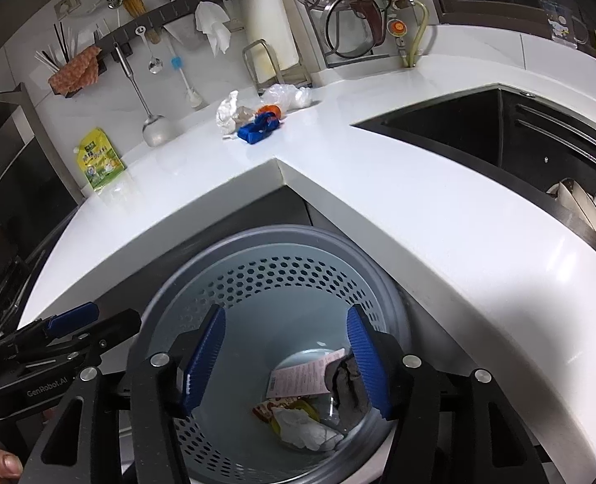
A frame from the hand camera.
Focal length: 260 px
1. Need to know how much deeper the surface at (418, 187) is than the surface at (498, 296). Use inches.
3
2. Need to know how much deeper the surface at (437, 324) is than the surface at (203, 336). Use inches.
2
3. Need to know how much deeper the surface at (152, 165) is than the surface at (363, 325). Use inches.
15
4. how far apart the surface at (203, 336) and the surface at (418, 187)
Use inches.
6
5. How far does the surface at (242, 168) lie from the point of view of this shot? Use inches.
10
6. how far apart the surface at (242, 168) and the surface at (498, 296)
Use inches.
10
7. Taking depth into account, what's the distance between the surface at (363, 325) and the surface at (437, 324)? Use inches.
3
